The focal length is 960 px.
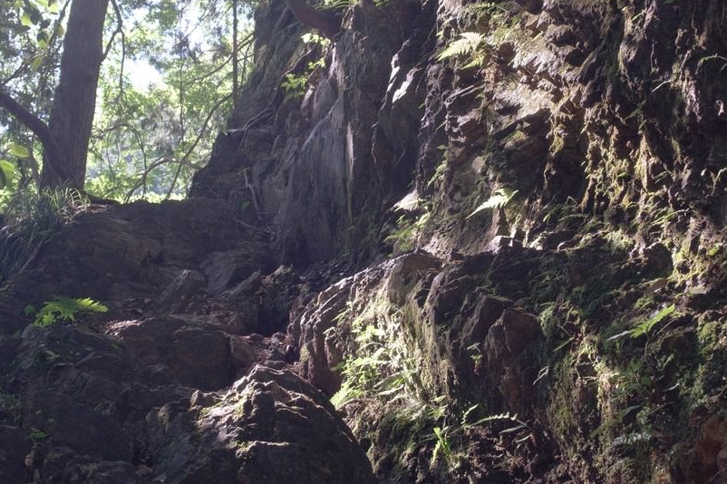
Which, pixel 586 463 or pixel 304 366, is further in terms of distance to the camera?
pixel 304 366

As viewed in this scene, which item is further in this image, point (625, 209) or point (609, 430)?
point (625, 209)

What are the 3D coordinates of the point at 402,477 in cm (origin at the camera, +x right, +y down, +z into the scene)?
(24, 139, 576)

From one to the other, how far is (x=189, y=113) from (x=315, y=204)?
8.40 m

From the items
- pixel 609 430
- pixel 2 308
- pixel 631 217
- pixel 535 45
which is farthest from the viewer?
pixel 2 308

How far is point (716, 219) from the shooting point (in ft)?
15.6

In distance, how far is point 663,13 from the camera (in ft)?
17.6

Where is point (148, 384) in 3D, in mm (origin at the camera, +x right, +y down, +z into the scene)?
(-1147, 762, 5314)

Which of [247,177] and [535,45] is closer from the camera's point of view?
[535,45]

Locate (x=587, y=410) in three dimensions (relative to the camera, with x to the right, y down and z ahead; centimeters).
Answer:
(111, 83, 474)

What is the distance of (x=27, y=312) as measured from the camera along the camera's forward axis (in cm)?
779

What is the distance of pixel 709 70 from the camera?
4.95 meters

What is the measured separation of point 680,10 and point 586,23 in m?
0.99

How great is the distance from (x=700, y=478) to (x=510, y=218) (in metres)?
2.68

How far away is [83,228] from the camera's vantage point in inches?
361

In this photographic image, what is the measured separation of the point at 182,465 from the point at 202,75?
43.5ft

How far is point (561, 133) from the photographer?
241 inches

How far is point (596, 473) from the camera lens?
464 cm

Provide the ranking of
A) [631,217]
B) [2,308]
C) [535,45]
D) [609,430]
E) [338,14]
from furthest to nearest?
[338,14]
[2,308]
[535,45]
[631,217]
[609,430]

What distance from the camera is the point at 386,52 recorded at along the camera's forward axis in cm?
899

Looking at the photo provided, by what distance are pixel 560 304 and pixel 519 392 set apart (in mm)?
536

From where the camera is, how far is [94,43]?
1297 cm

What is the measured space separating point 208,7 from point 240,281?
844cm
